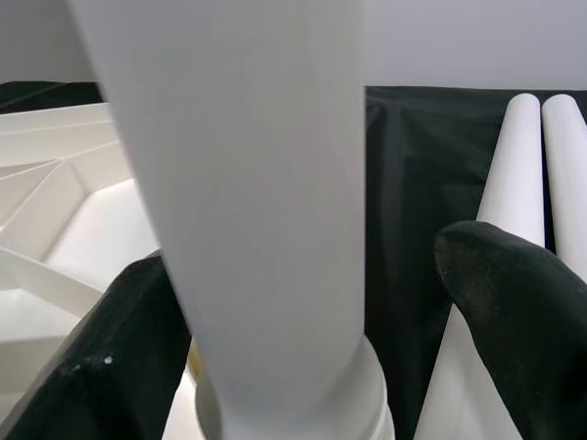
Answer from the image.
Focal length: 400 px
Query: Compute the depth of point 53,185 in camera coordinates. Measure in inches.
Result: about 11.9 inches
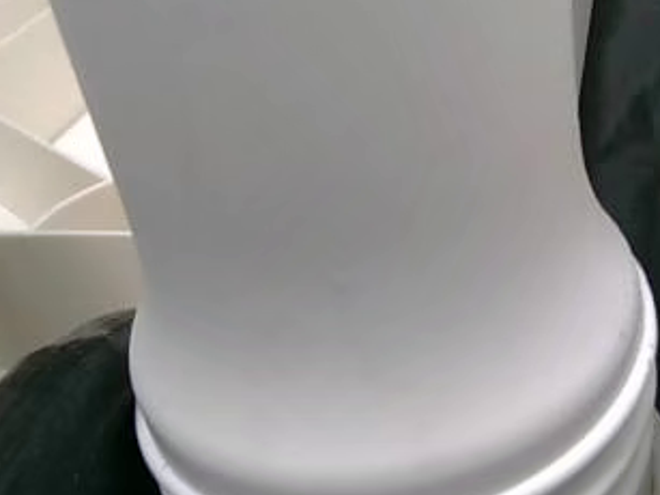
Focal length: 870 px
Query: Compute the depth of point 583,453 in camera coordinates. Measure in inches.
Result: about 2.5 inches
